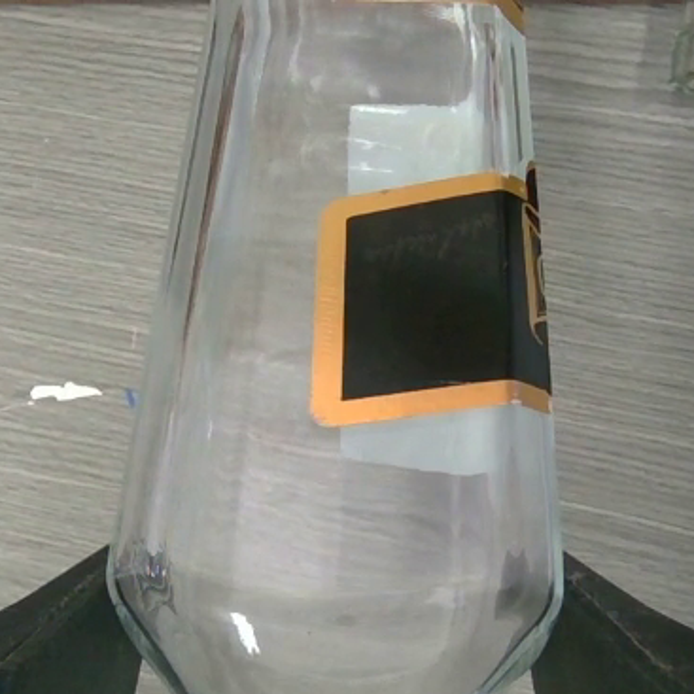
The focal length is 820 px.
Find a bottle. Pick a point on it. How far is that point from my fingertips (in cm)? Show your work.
Where the fingertips would meet: at (333, 563), depth ≈ 14.9 cm
Bottle: at (333, 553), depth ≈ 11.6 cm
Ahead = object depth − fingertip depth = 11.6 − 14.9 = -3.3 cm
Right of the fingertips ≈ 0.1 cm
Down from the fingertips ≈ -0.5 cm
Straight-line distance = √(ahead² + right² + down²) = √((-3.3)² + 0.1² + (-0.5)²) = 3.3 cm
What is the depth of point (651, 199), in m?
0.281
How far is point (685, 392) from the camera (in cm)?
28.7
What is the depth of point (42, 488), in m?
0.324
